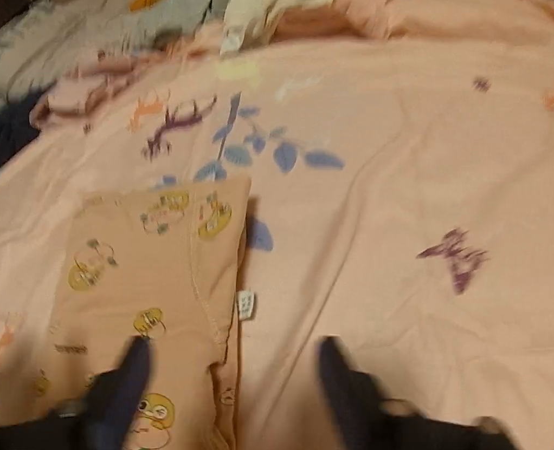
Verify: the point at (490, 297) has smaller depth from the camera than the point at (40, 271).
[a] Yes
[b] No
a
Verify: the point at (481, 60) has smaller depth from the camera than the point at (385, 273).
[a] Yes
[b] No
b
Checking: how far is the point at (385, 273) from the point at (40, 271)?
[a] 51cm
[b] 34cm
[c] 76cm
b
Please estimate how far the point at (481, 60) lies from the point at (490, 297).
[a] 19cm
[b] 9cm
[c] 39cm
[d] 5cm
c
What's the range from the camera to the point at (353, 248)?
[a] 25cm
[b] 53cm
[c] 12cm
a
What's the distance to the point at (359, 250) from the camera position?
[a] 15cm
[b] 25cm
b
